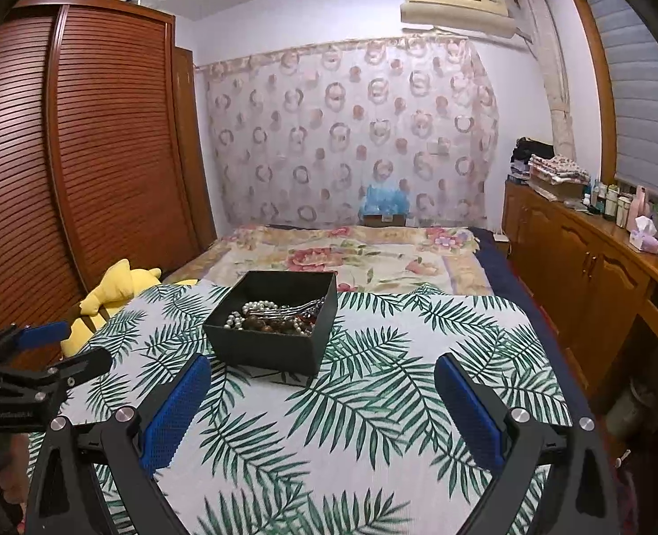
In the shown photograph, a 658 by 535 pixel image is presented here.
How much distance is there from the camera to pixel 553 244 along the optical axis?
3.831 feet

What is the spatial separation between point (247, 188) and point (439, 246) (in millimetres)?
1667

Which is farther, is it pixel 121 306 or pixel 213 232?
pixel 213 232

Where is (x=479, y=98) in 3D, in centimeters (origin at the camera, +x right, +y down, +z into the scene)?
(112.6, -126.9, 153.5)

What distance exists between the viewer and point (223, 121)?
1.975 meters

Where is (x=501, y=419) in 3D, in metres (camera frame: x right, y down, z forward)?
(0.052, 0.044, 0.061)

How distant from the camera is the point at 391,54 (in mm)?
1548

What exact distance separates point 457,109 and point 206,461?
7.347ft

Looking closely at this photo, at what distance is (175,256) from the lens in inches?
48.61

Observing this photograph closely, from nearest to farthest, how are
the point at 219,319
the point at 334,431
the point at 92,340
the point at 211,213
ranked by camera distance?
the point at 334,431, the point at 219,319, the point at 92,340, the point at 211,213

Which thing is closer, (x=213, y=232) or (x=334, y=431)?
(x=334, y=431)

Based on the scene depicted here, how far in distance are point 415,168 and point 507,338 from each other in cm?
188.9

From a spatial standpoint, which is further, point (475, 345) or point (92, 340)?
point (92, 340)

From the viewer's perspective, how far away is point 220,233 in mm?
2472

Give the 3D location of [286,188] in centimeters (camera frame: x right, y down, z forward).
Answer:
(-34.4, -64.9, 216.0)

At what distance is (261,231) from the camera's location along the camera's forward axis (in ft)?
5.007

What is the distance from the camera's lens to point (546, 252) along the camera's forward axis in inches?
49.34

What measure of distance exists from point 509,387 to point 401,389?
11.9 centimetres

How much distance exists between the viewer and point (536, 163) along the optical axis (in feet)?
4.145

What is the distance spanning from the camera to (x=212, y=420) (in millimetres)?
225

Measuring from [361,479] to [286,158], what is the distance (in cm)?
218.0

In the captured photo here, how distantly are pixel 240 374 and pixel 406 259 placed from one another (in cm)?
98.7

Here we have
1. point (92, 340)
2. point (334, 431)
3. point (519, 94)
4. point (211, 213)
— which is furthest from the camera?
point (211, 213)
